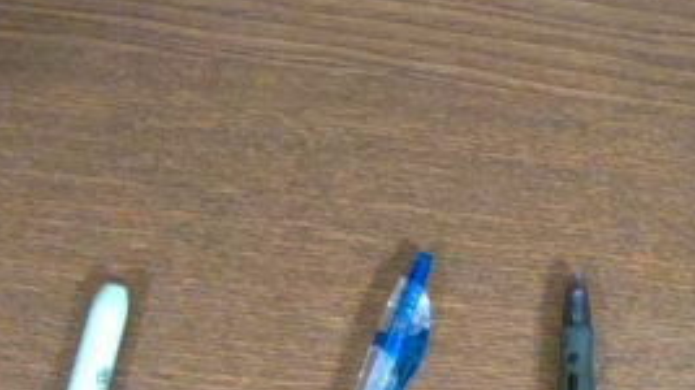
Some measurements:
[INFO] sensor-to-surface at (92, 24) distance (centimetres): 29.5
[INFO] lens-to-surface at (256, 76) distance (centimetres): 28.8
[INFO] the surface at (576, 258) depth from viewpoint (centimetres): 26.9
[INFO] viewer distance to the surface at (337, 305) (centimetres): 26.9
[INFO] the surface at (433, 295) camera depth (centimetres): 26.8
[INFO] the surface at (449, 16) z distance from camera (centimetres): 29.0
